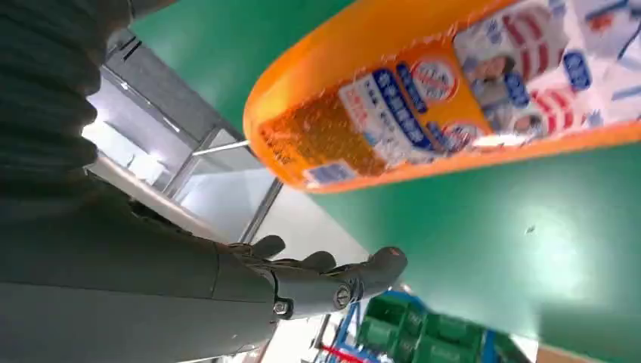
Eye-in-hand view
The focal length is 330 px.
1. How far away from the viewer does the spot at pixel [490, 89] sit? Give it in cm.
Maybe 10.6 centimetres.
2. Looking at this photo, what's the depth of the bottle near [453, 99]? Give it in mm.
Around 115 millimetres.
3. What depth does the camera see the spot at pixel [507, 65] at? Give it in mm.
Looks like 100 millimetres.
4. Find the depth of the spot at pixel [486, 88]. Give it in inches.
I'd estimate 4.2 inches.
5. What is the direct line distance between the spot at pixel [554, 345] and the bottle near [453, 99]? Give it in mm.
Somewhere around 566 millimetres.
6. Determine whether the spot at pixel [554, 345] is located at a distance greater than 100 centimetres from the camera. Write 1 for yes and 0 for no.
0
